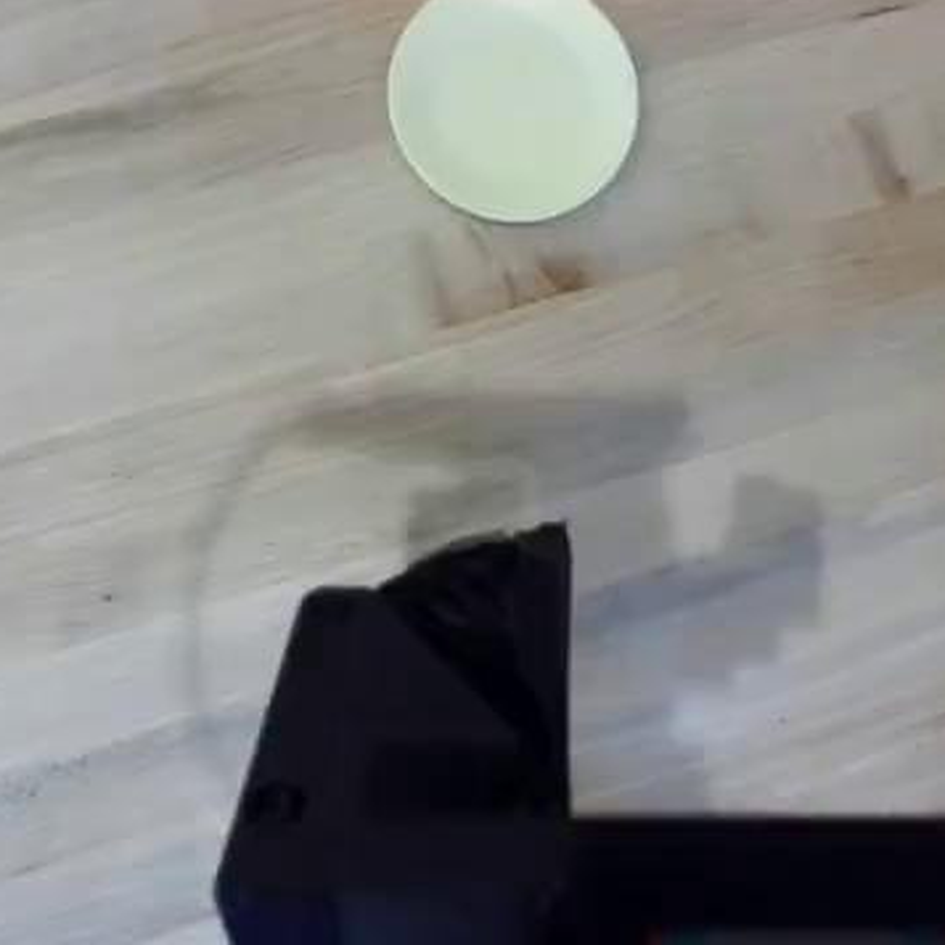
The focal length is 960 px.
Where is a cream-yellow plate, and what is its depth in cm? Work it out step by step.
Position in the image: (514, 107)
Edges: (390, 107), (636, 107)
Apparent size = 636 - 390 = 246 px
True size ≈ 11.3 cm
Distance from the camera = focal length × true size / apparent size = 960 × 11.3 / 246 = 44.1 cm
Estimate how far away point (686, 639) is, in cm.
46.1
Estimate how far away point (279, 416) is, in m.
0.441
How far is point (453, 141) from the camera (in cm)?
44.3
